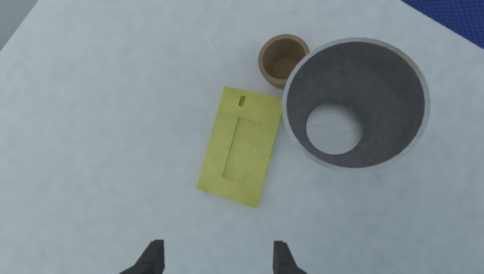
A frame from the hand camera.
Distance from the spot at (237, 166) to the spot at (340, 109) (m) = 0.123m
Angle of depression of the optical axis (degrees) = 75 degrees
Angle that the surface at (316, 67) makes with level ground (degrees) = 83 degrees
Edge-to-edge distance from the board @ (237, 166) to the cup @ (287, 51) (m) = 0.009m
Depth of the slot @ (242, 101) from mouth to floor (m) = 0.006m
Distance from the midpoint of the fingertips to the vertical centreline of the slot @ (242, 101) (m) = 0.127m
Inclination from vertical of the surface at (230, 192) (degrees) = 90 degrees
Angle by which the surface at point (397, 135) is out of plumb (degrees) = 7 degrees
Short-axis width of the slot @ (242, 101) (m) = 0.006m
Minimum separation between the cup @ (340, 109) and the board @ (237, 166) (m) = 0.023m
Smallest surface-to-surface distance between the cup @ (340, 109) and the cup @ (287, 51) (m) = 0.018m
